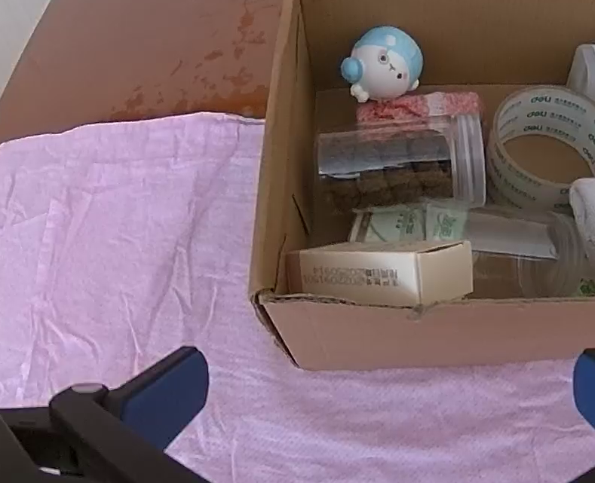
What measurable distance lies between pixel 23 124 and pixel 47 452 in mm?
447

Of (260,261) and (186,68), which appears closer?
(260,261)

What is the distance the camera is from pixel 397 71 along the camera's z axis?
1.087 feet

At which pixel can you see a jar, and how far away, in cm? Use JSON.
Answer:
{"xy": [402, 166], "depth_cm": 29.7}

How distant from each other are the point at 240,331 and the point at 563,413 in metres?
0.190

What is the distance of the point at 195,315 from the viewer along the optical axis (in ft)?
1.104

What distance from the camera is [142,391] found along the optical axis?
109 mm

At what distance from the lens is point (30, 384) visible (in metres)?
0.326

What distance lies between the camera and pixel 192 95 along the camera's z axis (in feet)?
1.446

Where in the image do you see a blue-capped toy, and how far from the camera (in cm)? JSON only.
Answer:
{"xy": [387, 66], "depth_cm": 33.0}

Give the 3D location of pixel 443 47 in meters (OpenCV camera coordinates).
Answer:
(0.098, -0.134, 0.360)

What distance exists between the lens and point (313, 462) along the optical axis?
0.932 feet

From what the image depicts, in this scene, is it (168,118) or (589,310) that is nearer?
(589,310)

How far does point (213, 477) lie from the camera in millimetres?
287

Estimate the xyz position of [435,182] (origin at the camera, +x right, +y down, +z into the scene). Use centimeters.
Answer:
(7.3, -3.1, 29.3)

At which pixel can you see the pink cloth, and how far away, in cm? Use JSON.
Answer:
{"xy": [96, 242], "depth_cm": 37.5}

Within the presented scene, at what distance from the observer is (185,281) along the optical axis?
1.145 ft

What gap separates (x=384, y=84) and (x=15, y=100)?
0.364 metres

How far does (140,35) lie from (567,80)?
380 mm

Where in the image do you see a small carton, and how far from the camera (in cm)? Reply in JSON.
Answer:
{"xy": [383, 276], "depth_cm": 22.4}

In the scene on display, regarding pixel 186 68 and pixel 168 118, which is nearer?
pixel 168 118

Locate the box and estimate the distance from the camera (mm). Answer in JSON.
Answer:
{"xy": [473, 325], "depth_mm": 220}
